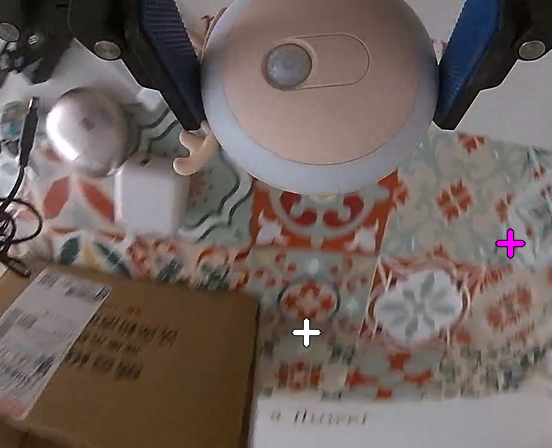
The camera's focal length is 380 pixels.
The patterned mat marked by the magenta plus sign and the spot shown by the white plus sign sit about 7.3 inches from each other.
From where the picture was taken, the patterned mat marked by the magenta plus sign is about 9.9 inches away.
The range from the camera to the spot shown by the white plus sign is 12.2 inches.
